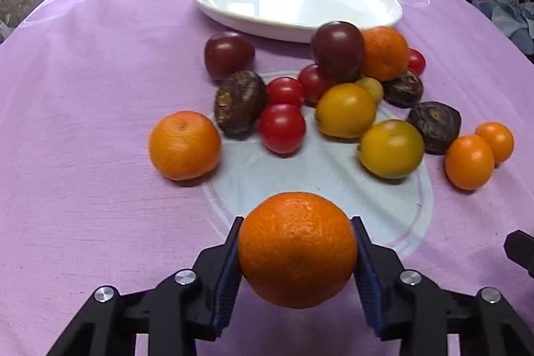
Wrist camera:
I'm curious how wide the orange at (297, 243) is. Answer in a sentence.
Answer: The span of the orange at (297, 243) from edge to edge is 4.2 cm.
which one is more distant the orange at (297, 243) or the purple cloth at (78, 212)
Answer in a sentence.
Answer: Given the orange at (297, 243) and the purple cloth at (78, 212), the farther one from the lens is the purple cloth.
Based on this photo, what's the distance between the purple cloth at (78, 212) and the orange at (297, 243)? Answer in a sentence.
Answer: A straight line from the purple cloth at (78, 212) to the orange at (297, 243) would be 14.5 cm long.
